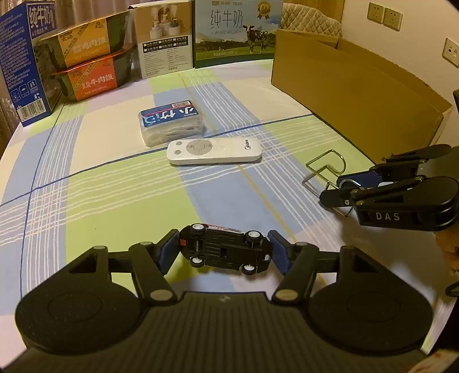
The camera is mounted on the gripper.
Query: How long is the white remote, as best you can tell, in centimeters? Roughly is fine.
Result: 12 cm.
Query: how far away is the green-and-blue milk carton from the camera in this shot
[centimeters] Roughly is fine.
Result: 45 cm.
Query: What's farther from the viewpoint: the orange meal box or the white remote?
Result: The orange meal box.
